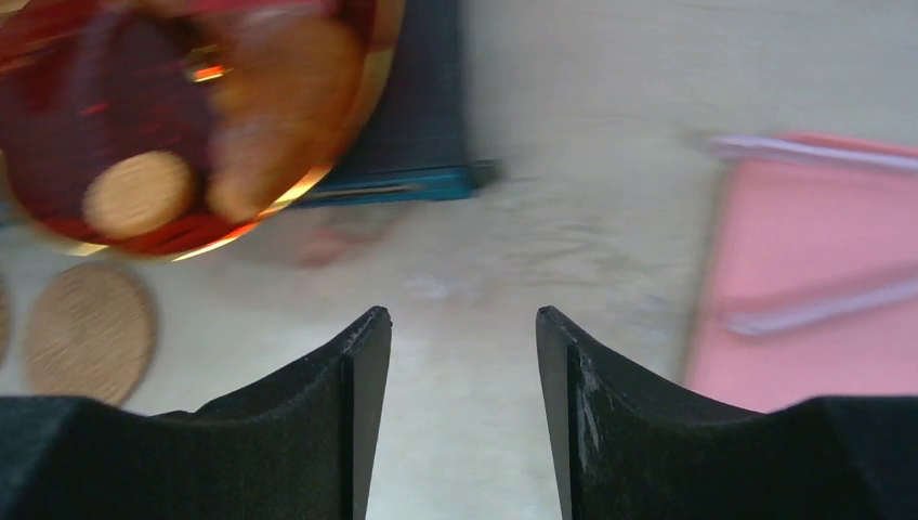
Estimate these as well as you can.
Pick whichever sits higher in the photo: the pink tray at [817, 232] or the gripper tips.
The pink tray at [817, 232].
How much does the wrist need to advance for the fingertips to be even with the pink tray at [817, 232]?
8.3 cm.
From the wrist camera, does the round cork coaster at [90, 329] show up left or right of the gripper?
Left.
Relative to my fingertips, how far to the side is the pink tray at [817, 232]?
Right: 18.3 cm.
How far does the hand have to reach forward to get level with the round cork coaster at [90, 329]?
7.6 cm.
